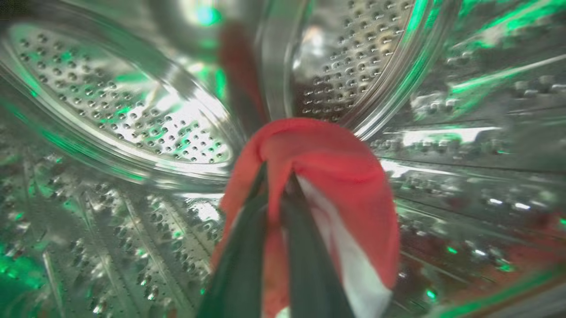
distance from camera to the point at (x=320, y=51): 10.4in
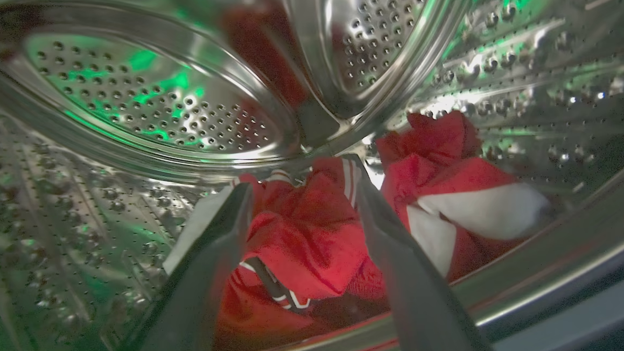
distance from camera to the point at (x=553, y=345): 4.2in
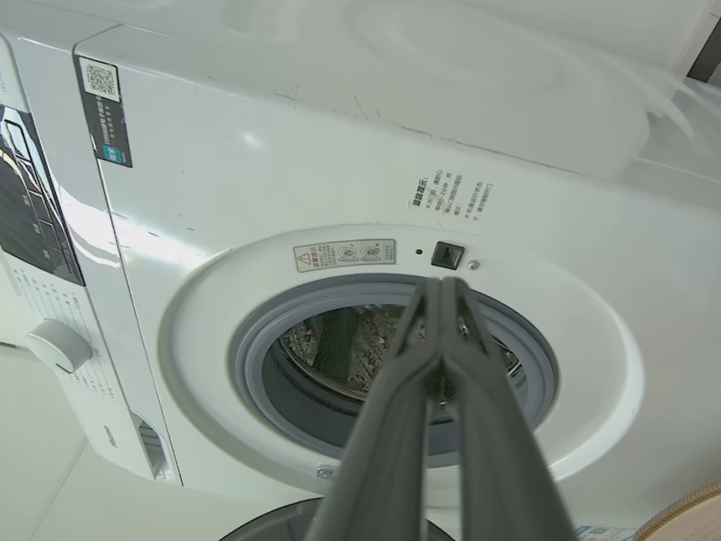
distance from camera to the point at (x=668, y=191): 10.3in
